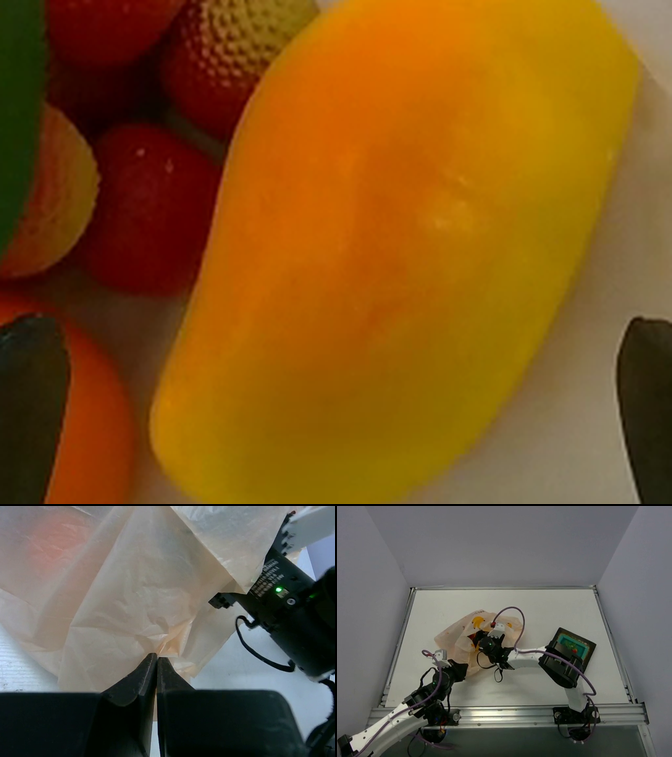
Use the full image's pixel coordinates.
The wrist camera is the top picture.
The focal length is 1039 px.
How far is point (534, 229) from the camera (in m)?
0.167
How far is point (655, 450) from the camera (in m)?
0.132
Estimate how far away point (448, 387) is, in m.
0.168
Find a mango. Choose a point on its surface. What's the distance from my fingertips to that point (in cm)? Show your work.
Where the fingertips would meet: at (339, 342), depth ≈ 14.9 cm
Mango: at (399, 216), depth ≈ 16.4 cm
Ahead = object depth − fingertip depth = 16.4 − 14.9 = 1.5 cm
Right of the fingertips ≈ 0.9 cm
Down from the fingertips ≈ -1.8 cm
Straight-line distance = √(ahead² + right² + down²) = √(1.5² + 0.9² + (-1.8)²) = 2.5 cm
